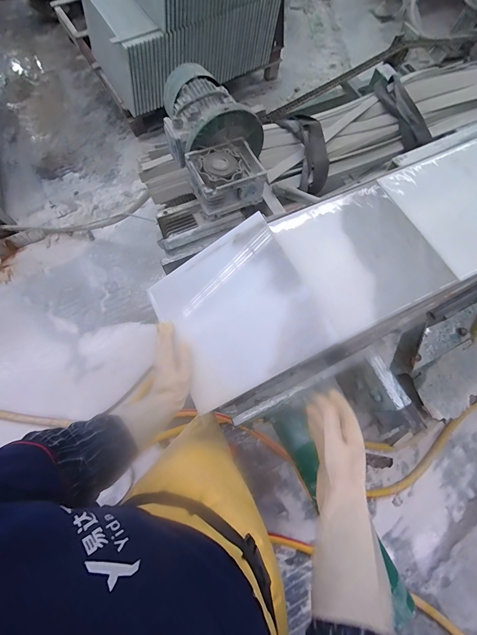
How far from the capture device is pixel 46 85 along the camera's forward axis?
72.51 inches

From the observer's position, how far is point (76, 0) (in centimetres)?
160.5

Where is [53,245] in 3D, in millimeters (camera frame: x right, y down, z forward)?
(-955, -371, 1464)

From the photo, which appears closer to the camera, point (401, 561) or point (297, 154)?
point (297, 154)

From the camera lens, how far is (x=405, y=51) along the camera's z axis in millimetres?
1234

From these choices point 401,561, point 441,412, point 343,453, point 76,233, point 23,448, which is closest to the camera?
point 23,448

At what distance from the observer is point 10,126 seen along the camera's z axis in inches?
66.84

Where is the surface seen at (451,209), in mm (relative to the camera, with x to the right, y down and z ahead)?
(497, -254, 664)

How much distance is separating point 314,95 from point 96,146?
126.2cm

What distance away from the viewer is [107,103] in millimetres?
1886

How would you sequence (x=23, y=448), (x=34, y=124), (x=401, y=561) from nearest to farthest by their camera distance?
(x=23, y=448), (x=401, y=561), (x=34, y=124)

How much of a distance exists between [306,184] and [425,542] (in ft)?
4.510

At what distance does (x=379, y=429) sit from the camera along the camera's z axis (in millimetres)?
1151

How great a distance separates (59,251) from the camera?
1.481m

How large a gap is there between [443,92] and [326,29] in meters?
1.633

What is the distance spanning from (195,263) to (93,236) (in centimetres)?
114.7

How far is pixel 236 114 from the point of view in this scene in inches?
23.71

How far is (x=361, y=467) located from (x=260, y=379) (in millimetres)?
212

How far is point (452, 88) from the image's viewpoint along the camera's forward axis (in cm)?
89.0

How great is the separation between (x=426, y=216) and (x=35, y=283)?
1592 mm

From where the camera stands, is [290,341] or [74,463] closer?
[74,463]

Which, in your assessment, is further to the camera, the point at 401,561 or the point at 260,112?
the point at 260,112

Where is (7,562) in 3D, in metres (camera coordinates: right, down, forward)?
(-0.136, 0.144, 0.167)
